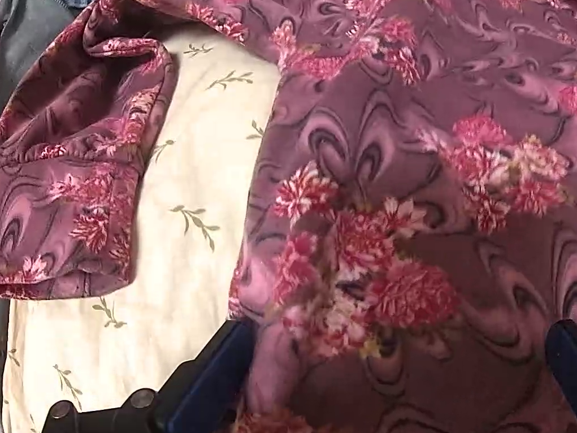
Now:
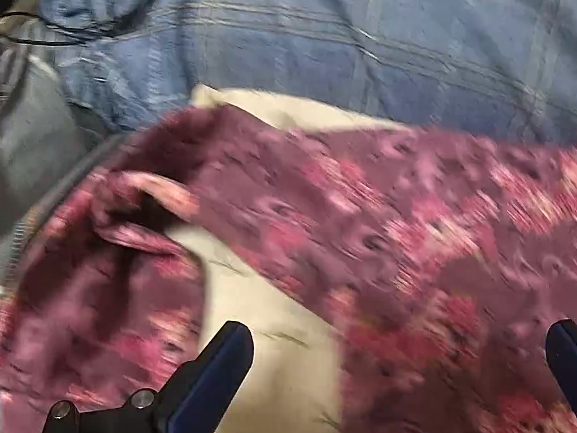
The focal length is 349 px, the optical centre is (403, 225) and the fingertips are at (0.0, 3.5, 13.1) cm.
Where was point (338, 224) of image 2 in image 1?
[300, 4]
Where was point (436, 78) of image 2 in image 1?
out of view
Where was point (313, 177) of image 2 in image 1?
out of view
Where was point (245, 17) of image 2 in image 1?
out of view
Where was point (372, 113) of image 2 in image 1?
out of view
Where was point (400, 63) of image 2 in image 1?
out of view
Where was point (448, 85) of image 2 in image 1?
out of view
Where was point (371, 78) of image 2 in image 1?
out of view
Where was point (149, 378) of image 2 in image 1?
[116, 136]
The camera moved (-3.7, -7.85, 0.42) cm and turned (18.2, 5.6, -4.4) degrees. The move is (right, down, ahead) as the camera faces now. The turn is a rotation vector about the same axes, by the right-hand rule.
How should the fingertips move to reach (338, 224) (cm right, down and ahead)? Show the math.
Same point in image 1: (300, 4)
Lens distortion: too large to triangulate
Depth by eye ≈ 20.2 cm
Right of the camera = (x - centre x) * depth / focal length = (338 - 403) * 20.2 / 349 = -3.8 cm
Down from the camera = (y - centre y) * depth / focal length = (224 - 225) * 20.2 / 349 = -0.1 cm
Offset = (right, down, depth) - fingertips = (-3.8, -0.1, 20.2) - (0.0, 3.5, 13.1) = (-3.8, -3.6, 7.1) cm
Between the fingers? no
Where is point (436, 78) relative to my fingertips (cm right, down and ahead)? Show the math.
Same point in image 1: out of view, so can't triangulate
Depth by eye ≈ 24.7 cm
Right of the camera ≈ 2.5 cm
Down from the camera ≈ -11.2 cm
Offset = (right, down, depth) - fingertips = (2.5, -11.2, 24.7) - (0.0, 3.5, 13.1) = (2.5, -14.7, 11.6) cm
Between the fingers? no
